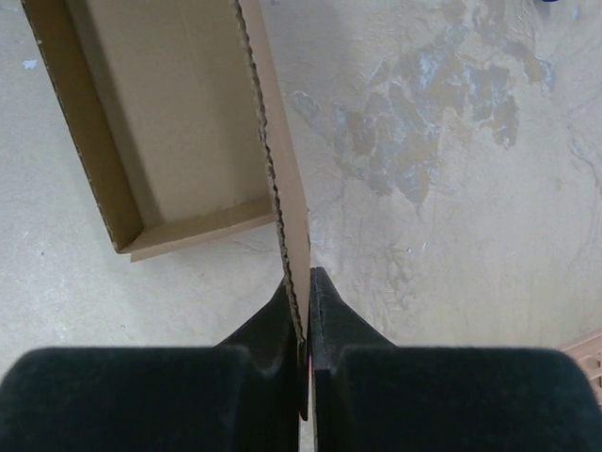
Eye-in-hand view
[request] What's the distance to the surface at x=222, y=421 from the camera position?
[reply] 31mm
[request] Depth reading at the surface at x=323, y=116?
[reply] 259mm
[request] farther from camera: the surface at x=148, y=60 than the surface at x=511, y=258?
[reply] no
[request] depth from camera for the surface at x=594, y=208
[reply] 327mm
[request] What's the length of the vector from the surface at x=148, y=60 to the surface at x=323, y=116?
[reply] 106mm
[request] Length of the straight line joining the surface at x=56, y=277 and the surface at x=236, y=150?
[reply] 125mm
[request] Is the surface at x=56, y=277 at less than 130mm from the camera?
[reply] no
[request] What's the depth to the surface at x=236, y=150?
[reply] 242mm
